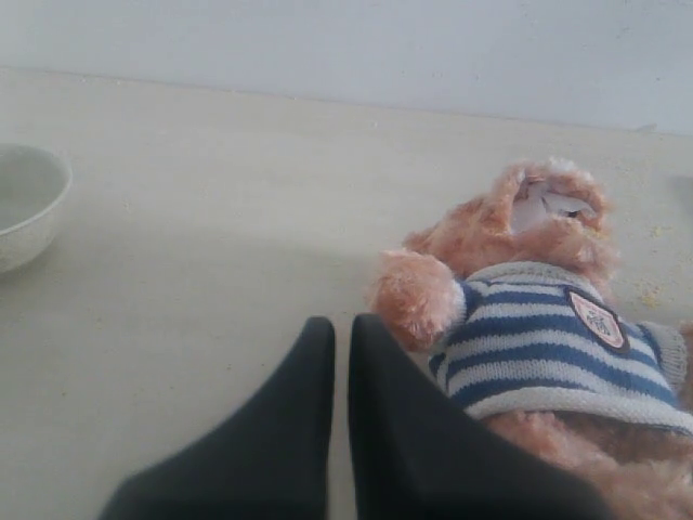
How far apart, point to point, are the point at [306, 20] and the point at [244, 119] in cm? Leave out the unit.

13

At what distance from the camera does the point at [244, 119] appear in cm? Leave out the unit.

61

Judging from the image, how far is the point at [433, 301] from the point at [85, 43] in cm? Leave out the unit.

58

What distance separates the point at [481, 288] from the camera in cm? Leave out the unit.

27

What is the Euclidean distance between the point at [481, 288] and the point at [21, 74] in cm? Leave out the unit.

64

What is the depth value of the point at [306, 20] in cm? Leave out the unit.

61

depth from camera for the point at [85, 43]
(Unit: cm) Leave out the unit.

64

